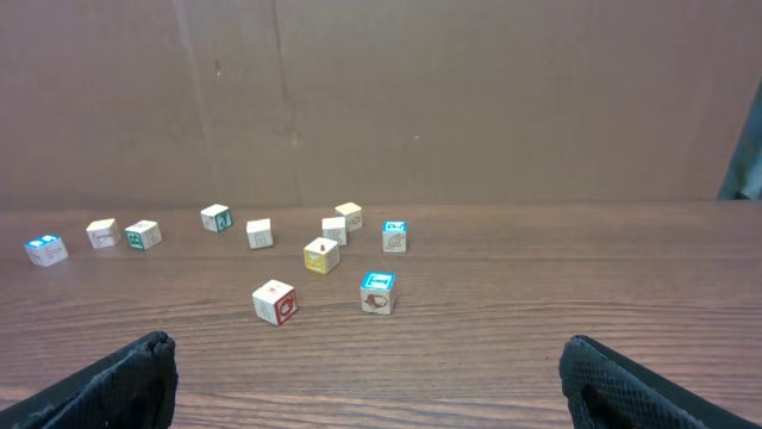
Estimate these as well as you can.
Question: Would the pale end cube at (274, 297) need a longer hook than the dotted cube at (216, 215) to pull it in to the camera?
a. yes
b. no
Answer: b

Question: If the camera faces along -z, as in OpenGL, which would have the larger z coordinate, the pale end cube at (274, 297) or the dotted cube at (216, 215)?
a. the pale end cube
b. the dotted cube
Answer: a

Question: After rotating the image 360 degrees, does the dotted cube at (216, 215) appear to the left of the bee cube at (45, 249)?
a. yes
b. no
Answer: b

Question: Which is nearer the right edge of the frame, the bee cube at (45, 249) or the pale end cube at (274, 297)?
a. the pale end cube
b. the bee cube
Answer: a

